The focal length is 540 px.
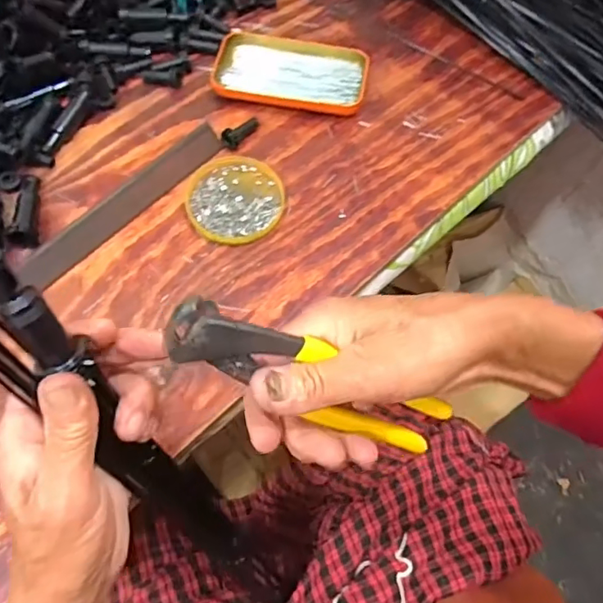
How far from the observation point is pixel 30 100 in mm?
488

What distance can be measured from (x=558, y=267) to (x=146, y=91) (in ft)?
2.937

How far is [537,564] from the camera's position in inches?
41.66

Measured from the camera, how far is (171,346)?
0.240 metres

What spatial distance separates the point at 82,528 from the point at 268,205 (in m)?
0.304

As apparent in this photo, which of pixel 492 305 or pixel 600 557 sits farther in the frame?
pixel 600 557

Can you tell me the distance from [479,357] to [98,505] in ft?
0.624

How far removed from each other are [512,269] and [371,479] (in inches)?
31.31

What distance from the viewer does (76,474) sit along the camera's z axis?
239 millimetres

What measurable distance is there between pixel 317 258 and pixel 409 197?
105mm

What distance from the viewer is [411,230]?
0.471 m

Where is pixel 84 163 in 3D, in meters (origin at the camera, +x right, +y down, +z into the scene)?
(-0.194, -0.124, 0.480)

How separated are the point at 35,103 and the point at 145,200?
145 millimetres

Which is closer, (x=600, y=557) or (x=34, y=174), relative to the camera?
(x=34, y=174)

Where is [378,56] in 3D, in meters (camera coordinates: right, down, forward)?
(0.080, -0.254, 0.556)

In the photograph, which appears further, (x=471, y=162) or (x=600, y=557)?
(x=600, y=557)

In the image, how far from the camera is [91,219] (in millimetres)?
450

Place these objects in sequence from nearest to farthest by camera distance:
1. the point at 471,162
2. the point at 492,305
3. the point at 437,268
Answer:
the point at 492,305
the point at 471,162
the point at 437,268

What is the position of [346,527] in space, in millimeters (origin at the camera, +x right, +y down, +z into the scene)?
(41, 209, 496)

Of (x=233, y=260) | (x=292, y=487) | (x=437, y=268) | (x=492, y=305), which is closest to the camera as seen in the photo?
(x=492, y=305)

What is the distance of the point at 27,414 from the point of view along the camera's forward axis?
252 millimetres

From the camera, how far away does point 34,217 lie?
45.1 centimetres

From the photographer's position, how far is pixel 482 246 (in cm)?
120.5
